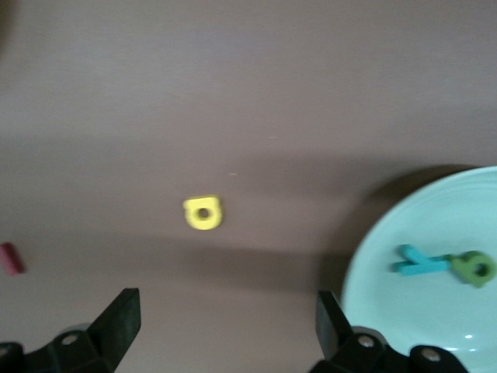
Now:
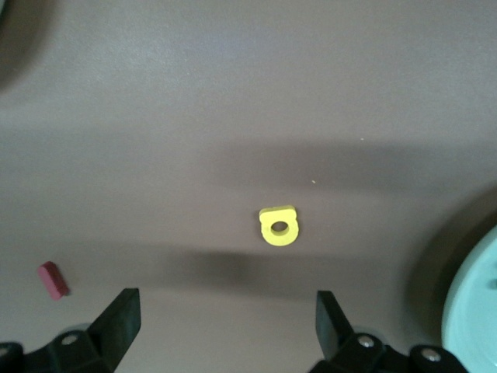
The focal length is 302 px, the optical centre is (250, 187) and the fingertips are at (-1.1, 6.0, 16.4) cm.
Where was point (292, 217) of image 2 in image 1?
[216, 205]
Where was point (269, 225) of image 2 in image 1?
[195, 211]
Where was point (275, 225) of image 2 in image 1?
[201, 211]
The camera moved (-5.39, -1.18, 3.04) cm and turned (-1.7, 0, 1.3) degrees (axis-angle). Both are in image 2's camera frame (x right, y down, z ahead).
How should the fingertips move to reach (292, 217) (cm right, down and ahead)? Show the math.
Same point in image 1: (216, 205)
Lens distortion: small
Without the rotation = (216, 205) rotated by (1.7, 0, -1.3) degrees = (216, 197)
Disparity in x = 216 - 292 = -76 px
Pixels from centre = 216 - 250 = -34 px
Depth = (focal length × move right - pixels from centre × move ahead) / disparity = (302 × (-5.39) - (-34) × 3.04) / (-76) = (-1627.78 - (-103.36)) / (-76) = -1524.42 / (-76) = 20.1 cm
Right of the camera = (x - centre x) × depth / focal length = (292 - 250) × 20.1 / 302 = 2.8 cm
Down from the camera = (y - centre y) × depth / focal length = (217 - 187) × 20.1 / 302 = 2.0 cm
Offset = (right, down, depth) - fingertips = (2.8, 2.0, 20.1) - (-1.1, 6.0, 16.4) = (3.9, -4.0, 3.7) cm
Between the fingers? no
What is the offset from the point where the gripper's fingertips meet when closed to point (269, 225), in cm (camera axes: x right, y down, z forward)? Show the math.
Same point in image 1: (195, 211)
Lens distortion: small
Without the rotation = (195, 211) rotated by (1.7, 0, -1.3) degrees = (196, 203)
Disparity in x = 196 - 269 = -73 px
Pixels from centre = 196 - 250 = -54 px
Depth = (focal length × move right - pixels from centre × move ahead) / disparity = (302 × (-5.39) - (-54) × 3.04) / (-73) = (-1627.78 - (-164.16)) / (-73) = -1463.62 / (-73) = 20.0 cm
Right of the camera = (x - centre x) × depth / focal length = (269 - 250) × 20.0 / 302 = 1.3 cm
Down from the camera = (y - centre y) × depth / focal length = (225 - 187) × 20.0 / 302 = 2.5 cm
Offset = (right, down, depth) - fingertips = (1.3, 2.5, 20.0) - (-1.1, 6.0, 16.4) = (2.4, -3.5, 3.6) cm
Between the fingers? no
